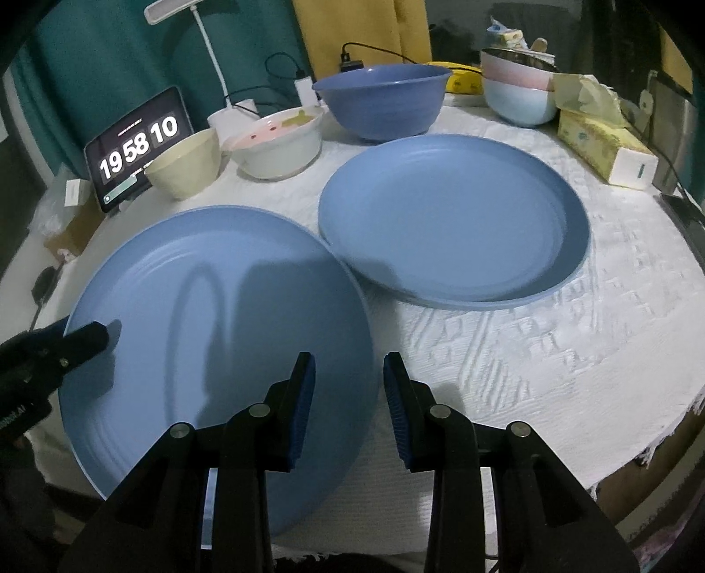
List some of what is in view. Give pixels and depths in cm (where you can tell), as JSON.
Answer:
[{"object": "tissue box", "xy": [603, 146]}, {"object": "big blue plate", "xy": [211, 353], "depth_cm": 14.8}, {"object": "table", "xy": [528, 353], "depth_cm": 11.4}]

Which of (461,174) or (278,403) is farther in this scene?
(461,174)

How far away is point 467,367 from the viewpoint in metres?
0.120

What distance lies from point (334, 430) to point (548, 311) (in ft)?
0.430

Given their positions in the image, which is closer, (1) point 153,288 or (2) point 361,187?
(1) point 153,288

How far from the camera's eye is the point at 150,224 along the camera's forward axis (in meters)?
0.299

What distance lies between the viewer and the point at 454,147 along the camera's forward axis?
0.718 feet

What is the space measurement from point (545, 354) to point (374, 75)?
38.6 centimetres

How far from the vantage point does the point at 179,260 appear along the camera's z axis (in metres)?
0.165

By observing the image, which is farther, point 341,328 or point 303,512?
point 341,328

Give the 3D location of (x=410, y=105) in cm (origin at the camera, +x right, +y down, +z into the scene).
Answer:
(6.1, -18.0, 21.8)

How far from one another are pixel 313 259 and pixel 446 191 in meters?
0.121

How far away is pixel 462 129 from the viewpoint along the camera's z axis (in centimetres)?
28.3

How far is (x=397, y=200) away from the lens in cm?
19.8

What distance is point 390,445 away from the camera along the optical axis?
0.347 ft

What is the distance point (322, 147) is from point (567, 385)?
343 mm

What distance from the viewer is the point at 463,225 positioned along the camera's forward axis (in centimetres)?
17.1

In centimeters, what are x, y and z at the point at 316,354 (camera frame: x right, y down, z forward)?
(-1.7, 3.4, 13.6)
